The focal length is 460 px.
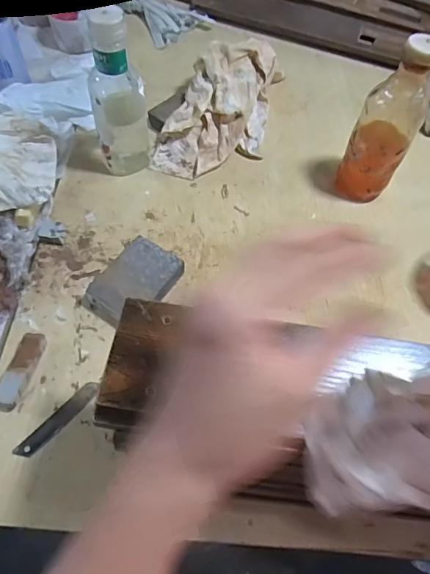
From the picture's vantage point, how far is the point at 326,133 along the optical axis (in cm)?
68.9

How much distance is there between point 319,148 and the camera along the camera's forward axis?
671 mm

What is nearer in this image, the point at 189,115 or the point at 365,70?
the point at 189,115

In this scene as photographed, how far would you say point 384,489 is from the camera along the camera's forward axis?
264 mm

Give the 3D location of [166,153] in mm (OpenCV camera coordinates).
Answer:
(-69, -191, 651)

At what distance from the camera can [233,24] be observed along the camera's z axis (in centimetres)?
82.9

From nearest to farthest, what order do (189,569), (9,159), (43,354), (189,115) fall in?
(43,354) < (9,159) < (189,115) < (189,569)

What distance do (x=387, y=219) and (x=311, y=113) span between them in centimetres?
22.3

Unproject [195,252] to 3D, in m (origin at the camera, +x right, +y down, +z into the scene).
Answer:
(-0.024, -0.043, 0.573)

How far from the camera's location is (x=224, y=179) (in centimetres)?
63.6

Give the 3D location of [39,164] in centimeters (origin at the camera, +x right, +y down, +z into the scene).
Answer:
(-23.0, -16.1, 59.8)

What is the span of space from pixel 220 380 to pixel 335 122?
0.626 metres

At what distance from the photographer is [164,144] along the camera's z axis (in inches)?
25.77

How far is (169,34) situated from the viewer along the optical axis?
2.595 feet

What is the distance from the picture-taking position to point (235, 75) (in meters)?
0.646

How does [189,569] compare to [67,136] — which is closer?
[67,136]

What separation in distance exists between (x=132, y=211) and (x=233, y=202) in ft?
0.448

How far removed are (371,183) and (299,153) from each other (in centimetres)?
12.4

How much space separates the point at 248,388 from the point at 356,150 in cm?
47.5

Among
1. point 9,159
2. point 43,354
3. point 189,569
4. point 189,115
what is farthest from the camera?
point 189,569

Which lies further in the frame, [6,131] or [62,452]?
[6,131]

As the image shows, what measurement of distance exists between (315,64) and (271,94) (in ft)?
0.418

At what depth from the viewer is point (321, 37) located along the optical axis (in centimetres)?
80.9
